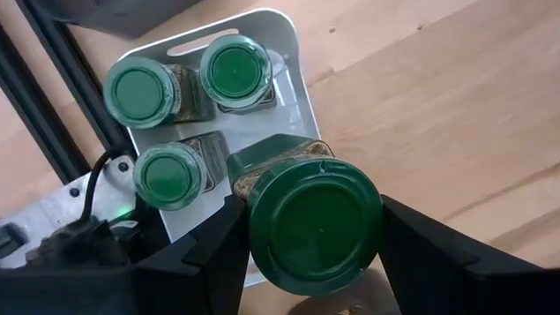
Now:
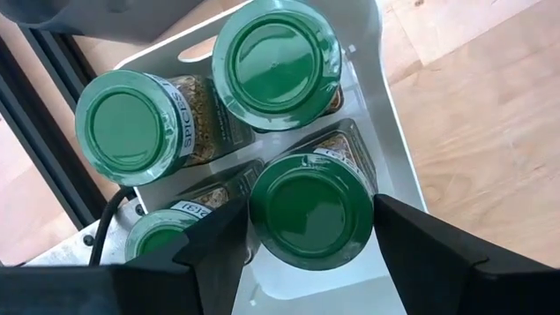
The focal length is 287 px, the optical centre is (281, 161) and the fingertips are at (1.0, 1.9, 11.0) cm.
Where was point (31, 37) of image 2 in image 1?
[33, 22]
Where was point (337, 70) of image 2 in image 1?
[269, 77]
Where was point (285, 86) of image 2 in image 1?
[240, 84]
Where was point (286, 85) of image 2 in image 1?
[241, 83]
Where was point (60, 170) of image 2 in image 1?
[50, 132]
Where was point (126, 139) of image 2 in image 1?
[138, 99]
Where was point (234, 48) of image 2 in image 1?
[213, 60]
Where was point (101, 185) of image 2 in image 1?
[85, 150]
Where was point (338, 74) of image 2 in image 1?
[270, 80]
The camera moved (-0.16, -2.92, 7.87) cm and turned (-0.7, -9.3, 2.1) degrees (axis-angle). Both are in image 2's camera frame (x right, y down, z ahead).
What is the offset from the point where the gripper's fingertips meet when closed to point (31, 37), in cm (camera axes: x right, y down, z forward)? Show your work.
Same point in image 1: (33, 22)
Lens distortion: small
With the camera's turn undone = (33, 22) rotated by (0.7, 9.3, -2.1) degrees = (100, 41)
Parallax in x = 100 - 31 = 69 px
Pixels from centre = 100 - 281 = -181 px
Depth = (focal length * move right - pixels from centre * move ahead) / parallax = (287 * (-0.16) - (-181) * 7.87) / 69 = (-45.92 - (-1424.47)) / 69 = 1378.55 / 69 = 20.0 cm
Right of the camera: about -17.7 cm
Down from the camera: about -8.7 cm
From the fingertips = (right, down, depth) - fingertips = (-17.7, -8.7, 20.0) - (1.0, 1.9, 11.0) = (-18.7, -10.6, 9.0) cm
If I closed now, would that point be between the fingertips? no
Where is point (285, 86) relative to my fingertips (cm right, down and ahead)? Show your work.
Same point in image 1: (240, 84)
Lens distortion: small
With the camera's turn undone = (240, 84) rotated by (0.7, 9.3, -2.1) degrees = (284, 82)
Parallax in y = 82 - 86 = -4 px, too small to triangulate
Depth: about 9.4 cm
Right of the camera = (x - centre x) * depth / focal length = (285 - 281) * 9.4 / 287 = 0.1 cm
Down from the camera = (y - centre y) * depth / focal length = (86 - 161) * 9.4 / 287 = -2.5 cm
From the fingertips = (right, down, depth) - fingertips = (0.1, -2.5, 9.4) - (1.0, 1.9, 11.0) = (-0.9, -4.4, -1.6) cm
If I closed now, would that point be between the fingertips? no
